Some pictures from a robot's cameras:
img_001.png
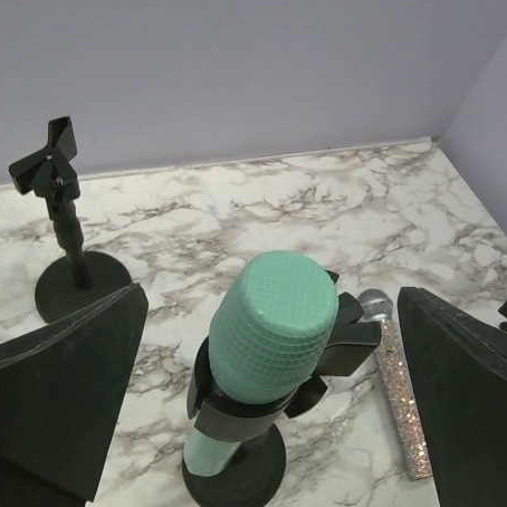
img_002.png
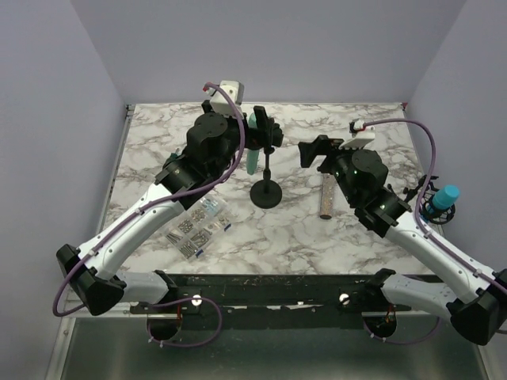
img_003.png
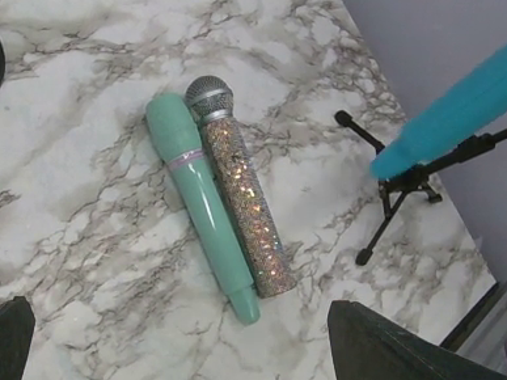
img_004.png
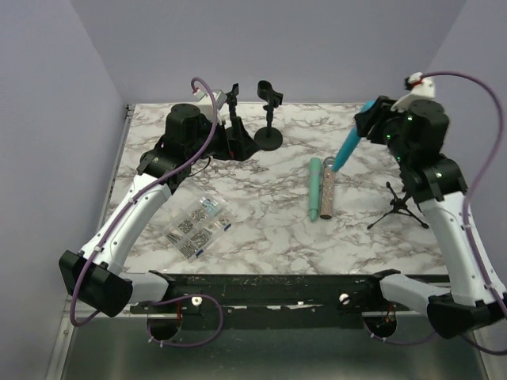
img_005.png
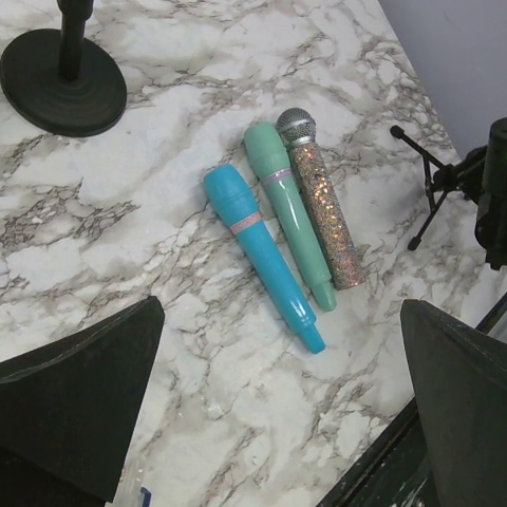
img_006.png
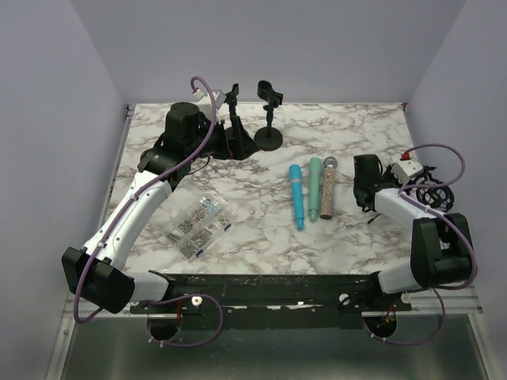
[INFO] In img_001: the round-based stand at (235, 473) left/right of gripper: Left
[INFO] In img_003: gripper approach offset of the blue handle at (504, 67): 7.7 in
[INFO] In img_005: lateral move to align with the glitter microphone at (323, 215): Right 1.3 in
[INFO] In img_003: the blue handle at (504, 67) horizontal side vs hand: Right
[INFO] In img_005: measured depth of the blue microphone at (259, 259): 17.8 in
